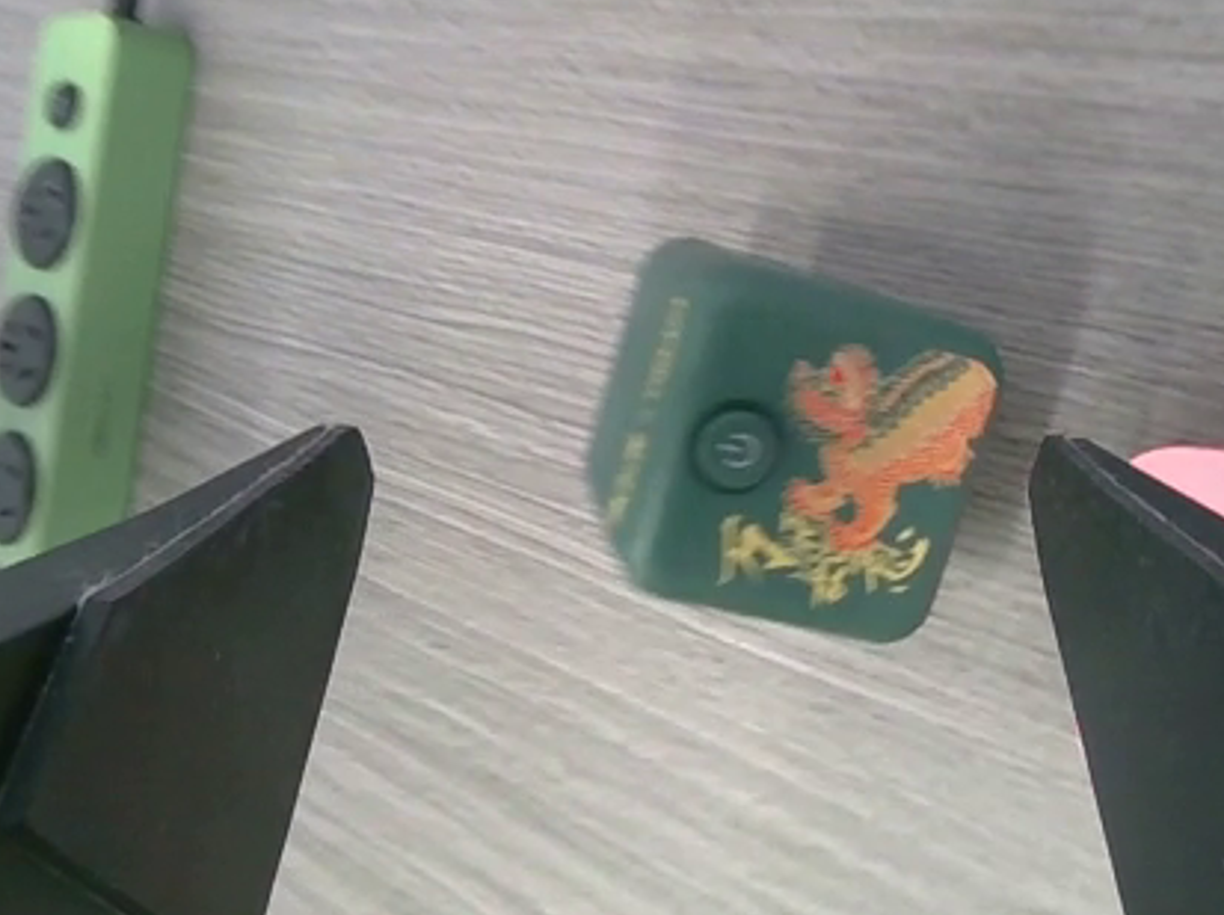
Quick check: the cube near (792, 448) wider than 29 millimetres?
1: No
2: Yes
2: Yes
